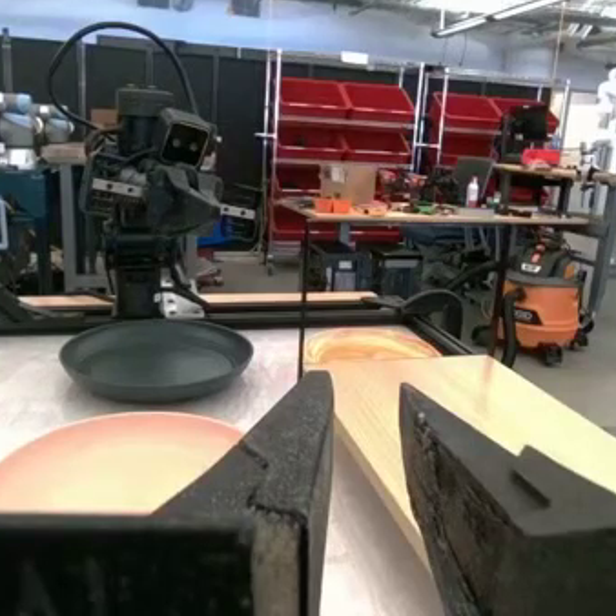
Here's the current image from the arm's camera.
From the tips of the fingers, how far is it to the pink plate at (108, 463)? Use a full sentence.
From the end effector fingertips to the pink plate at (108, 463) it is 37.3 cm.

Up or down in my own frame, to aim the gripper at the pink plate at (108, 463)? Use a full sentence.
To aim directly at the pink plate at (108, 463), the end effector must shift, in its own frame, down.

